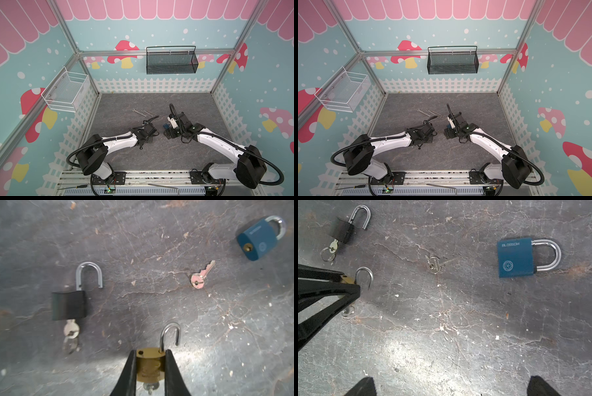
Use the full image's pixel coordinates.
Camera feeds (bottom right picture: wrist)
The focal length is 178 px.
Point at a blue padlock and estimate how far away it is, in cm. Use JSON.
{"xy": [515, 258], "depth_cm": 18.4}
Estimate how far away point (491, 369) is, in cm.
19.4
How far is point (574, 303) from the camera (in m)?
0.179
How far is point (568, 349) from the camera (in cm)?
17.7
